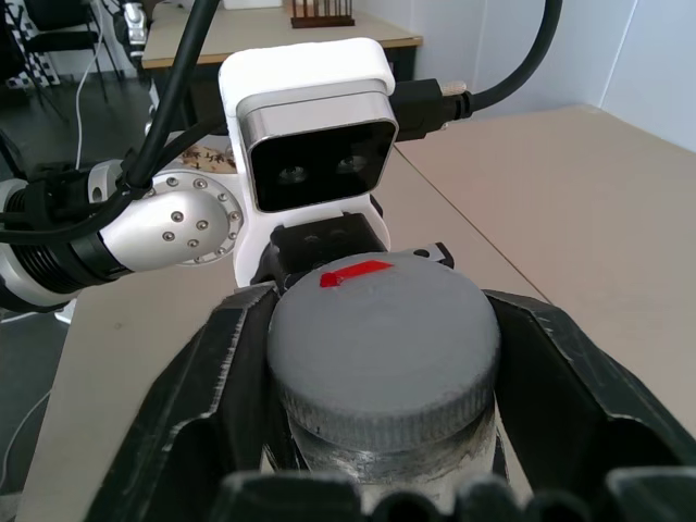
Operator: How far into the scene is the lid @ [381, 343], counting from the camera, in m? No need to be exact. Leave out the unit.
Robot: 0.08
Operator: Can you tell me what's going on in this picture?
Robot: A black gripper holds a jar with a grey screw-on lid above a light tan table, with a white and silver robot arm and its camera-like unit just behind it.
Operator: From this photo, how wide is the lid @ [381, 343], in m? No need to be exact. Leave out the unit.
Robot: 0.04
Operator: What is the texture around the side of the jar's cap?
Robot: It has fine vertical ridges running around its edge.
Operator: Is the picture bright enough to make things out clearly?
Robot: Yes, the scene is well lit and the nearby objects are easy to make out.
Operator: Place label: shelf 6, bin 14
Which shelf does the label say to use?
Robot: Shelf 6
